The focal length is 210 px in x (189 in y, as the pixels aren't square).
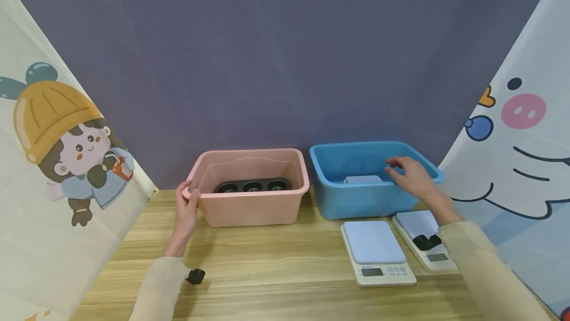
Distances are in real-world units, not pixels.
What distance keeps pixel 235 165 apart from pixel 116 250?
40.1 centimetres

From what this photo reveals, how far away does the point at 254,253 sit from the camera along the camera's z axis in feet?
1.779

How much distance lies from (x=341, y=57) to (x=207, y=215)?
0.568 meters

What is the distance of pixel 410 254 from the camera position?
1.837 feet

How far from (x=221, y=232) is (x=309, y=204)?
288 millimetres

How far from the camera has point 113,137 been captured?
579 millimetres

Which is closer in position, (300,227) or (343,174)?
(300,227)

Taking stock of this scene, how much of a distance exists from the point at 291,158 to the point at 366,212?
0.294 m

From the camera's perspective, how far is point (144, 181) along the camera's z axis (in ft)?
2.305

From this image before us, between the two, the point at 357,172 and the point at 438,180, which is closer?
the point at 438,180

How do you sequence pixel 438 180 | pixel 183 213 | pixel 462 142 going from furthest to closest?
pixel 462 142, pixel 438 180, pixel 183 213

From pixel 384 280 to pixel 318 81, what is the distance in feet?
1.802

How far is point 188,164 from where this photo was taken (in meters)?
0.698

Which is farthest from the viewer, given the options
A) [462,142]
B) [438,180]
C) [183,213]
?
[462,142]

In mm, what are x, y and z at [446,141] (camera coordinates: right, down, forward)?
(511, -67, 648)

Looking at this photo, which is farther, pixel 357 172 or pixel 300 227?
pixel 357 172

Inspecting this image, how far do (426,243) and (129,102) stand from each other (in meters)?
0.762

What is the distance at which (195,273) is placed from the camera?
445 millimetres

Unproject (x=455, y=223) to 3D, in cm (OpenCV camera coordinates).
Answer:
(31.7, 12.7, 38.1)

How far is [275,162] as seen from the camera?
69.0 cm

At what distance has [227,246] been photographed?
0.562 m

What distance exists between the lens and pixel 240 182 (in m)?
0.725

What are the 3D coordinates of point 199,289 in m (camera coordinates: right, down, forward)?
(-0.190, 0.327, 0.476)
